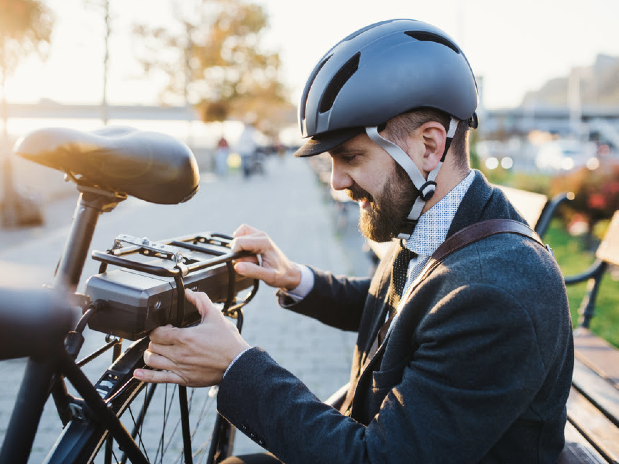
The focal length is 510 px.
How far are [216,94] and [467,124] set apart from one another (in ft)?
96.8

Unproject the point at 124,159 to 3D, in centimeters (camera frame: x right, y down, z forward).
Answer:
(-47, -18, 129)

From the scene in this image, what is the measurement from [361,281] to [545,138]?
247 ft

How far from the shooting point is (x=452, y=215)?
1620mm

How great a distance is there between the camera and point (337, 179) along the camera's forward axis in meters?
1.68

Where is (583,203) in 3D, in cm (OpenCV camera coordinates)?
(544, -57, 1010)

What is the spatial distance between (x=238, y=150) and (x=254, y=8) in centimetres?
1093

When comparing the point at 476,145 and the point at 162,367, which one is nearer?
the point at 162,367

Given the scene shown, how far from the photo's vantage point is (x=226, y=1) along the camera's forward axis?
92.0 ft

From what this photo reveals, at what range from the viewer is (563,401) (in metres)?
1.41

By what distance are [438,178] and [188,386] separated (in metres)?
0.99

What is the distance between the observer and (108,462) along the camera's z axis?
182 centimetres

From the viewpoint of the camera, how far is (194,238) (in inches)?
79.0

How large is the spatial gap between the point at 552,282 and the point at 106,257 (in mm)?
1186

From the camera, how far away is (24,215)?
9.70 metres

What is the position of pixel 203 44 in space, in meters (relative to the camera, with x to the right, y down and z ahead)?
(-5.82, -10.28, 27.98)

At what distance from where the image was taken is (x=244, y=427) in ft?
4.65

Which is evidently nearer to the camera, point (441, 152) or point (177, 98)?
point (441, 152)

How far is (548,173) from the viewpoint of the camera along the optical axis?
57.1 feet

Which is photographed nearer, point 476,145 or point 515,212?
point 515,212

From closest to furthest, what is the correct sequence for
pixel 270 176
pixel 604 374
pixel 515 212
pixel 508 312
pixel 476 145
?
pixel 508 312 < pixel 515 212 < pixel 604 374 < pixel 476 145 < pixel 270 176

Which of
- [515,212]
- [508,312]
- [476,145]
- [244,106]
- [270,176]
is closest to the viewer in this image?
[508,312]

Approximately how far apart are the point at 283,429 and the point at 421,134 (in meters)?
1.00
